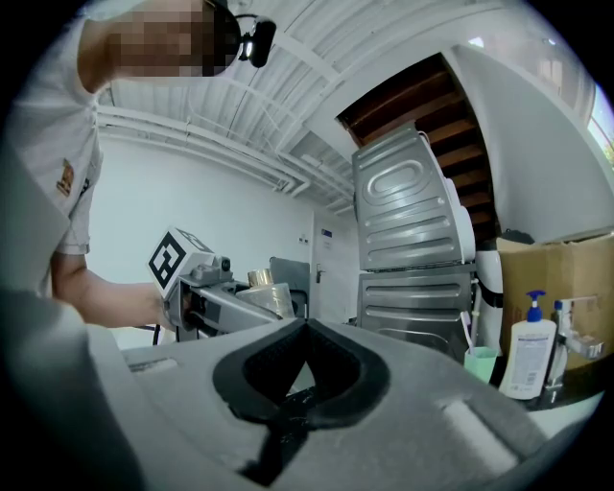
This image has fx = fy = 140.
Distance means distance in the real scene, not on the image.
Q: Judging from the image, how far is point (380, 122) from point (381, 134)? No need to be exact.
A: 15 centimeters.
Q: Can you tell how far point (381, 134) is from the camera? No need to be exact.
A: 125 centimeters.
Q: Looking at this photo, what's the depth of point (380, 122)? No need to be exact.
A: 119 centimeters.
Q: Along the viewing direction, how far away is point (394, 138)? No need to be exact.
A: 69 centimeters.
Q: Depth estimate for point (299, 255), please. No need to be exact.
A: 232 centimeters.
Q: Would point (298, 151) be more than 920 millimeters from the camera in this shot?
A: Yes.
